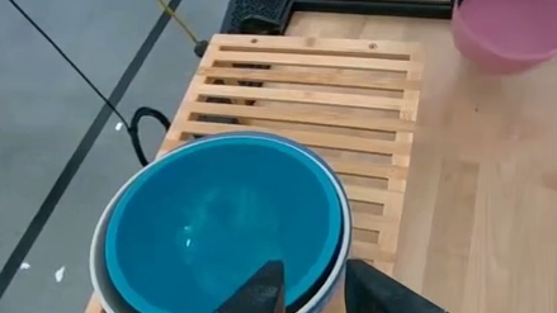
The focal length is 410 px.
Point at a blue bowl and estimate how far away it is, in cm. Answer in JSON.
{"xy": [229, 207], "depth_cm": 31.6}
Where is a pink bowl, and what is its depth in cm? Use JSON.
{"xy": [515, 17], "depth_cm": 54.0}
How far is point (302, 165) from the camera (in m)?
0.29
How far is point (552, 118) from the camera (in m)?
0.56
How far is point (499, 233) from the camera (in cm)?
49.9
